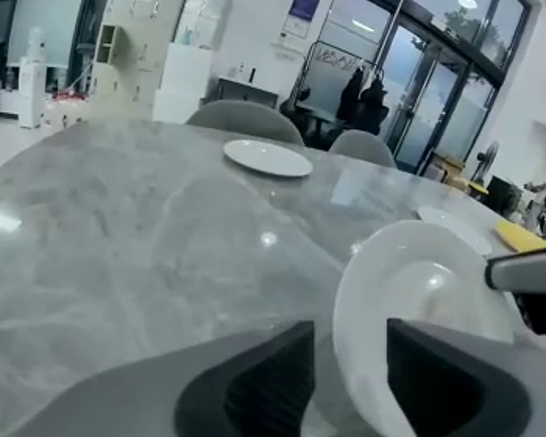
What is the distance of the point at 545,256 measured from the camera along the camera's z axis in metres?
0.095

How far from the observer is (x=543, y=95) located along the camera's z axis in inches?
92.08

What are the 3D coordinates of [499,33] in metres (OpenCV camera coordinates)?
(3.809, -3.516, 2.228)

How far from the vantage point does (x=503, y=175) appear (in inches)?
129.12

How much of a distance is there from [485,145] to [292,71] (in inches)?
145.18

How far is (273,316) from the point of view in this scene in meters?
0.158

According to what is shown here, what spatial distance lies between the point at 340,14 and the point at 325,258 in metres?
3.706

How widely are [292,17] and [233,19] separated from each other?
0.703 m

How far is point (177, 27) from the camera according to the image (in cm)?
216.1

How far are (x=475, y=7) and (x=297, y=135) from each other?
4844 millimetres

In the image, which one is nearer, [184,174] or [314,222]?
[314,222]

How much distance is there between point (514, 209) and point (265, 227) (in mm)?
5335

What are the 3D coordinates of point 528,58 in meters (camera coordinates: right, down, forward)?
(4.358, -3.056, 2.070)

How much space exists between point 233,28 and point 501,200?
196.74 inches

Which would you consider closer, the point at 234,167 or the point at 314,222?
the point at 314,222

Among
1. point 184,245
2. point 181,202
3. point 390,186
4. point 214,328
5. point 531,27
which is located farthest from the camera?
point 531,27

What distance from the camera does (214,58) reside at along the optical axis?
243.8 centimetres

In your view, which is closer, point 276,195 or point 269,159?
point 276,195

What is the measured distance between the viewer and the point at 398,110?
3.193 meters

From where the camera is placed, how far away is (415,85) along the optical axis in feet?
9.677

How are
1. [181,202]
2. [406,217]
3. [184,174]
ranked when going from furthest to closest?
[406,217], [184,174], [181,202]

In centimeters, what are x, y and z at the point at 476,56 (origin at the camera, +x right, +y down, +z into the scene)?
(323.0, -285.4, 248.1)

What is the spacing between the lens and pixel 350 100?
2833 millimetres
